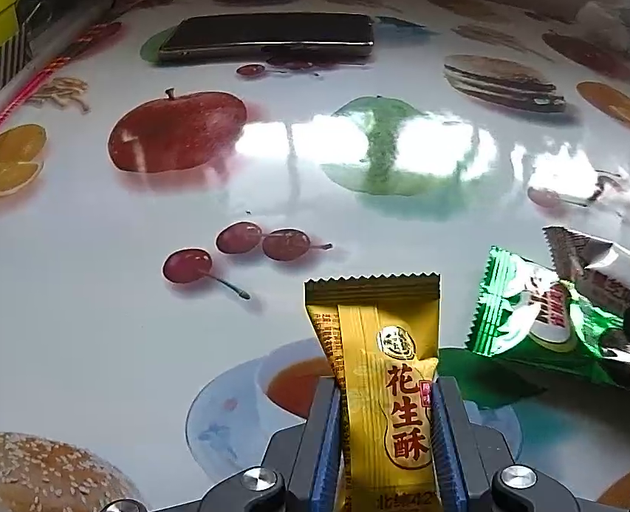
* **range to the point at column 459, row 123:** 10 inches.
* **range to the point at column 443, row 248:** 7 inches.
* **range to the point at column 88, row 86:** 11 inches.
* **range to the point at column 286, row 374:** 6 inches.
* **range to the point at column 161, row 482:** 5 inches.
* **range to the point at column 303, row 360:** 6 inches.
